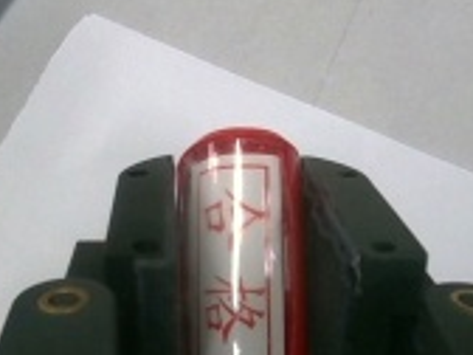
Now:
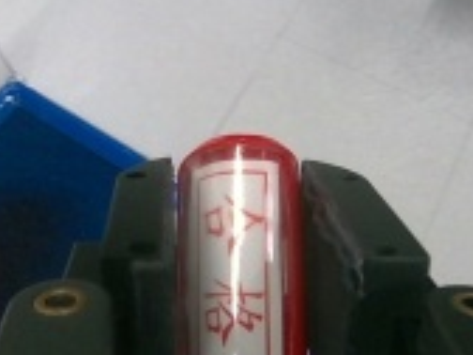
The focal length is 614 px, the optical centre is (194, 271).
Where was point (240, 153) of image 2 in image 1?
moved
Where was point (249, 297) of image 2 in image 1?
moved
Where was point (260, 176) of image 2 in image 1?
moved
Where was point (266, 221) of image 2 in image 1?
moved
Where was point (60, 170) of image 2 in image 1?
out of view
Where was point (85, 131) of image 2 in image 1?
out of view
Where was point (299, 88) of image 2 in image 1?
out of view
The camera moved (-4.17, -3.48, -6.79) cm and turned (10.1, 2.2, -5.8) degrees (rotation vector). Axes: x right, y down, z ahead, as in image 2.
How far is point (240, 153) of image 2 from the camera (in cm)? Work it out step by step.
Match in image 1: it moved, so can't triangulate
Depth by eye ≈ 10.7 cm
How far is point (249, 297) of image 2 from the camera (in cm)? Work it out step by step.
Match in image 1: it moved, so can't triangulate
Depth by eye ≈ 10.2 cm
